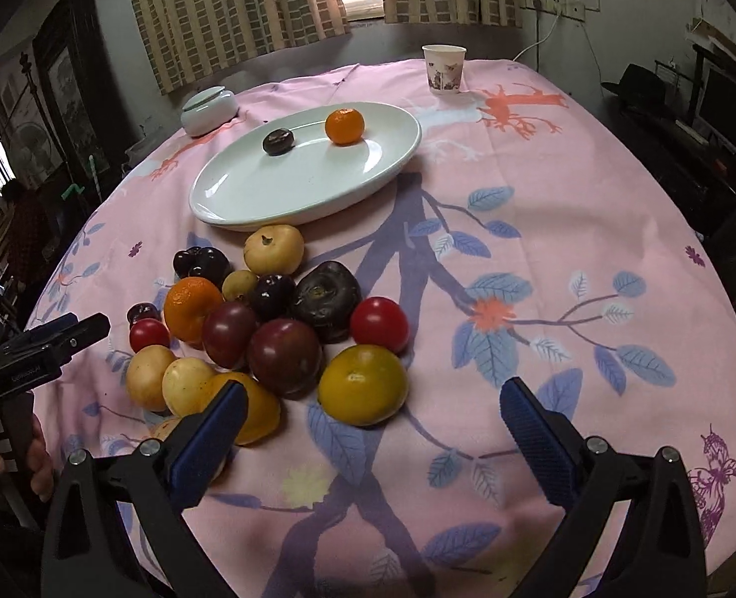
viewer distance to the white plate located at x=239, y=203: 29 centimeters.
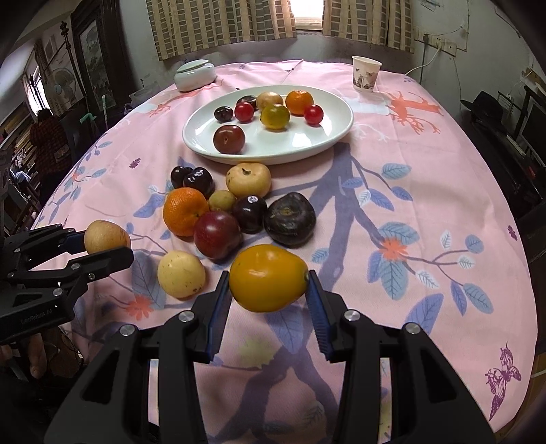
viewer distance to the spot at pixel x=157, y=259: 18 centimeters.
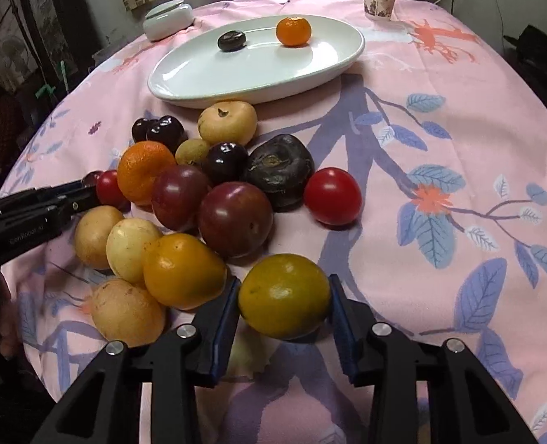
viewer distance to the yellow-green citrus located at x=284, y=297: 9 centimeters.
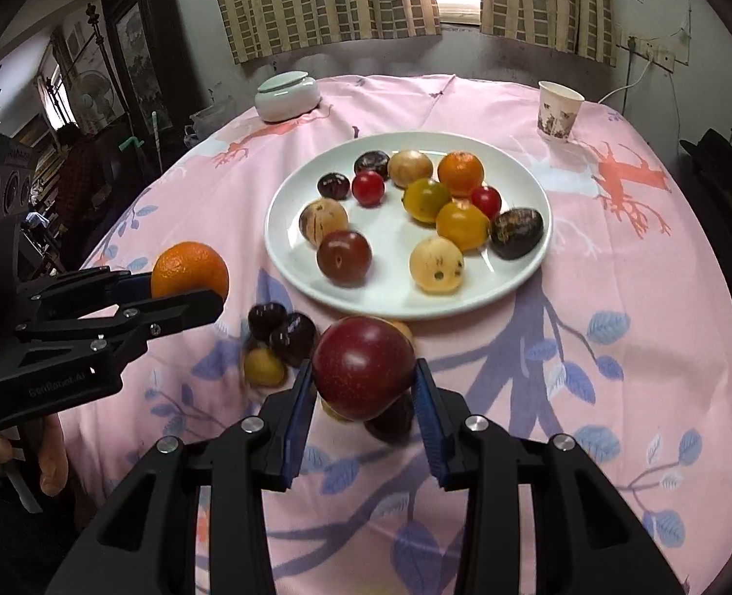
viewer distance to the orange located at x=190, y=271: 14 centimeters.
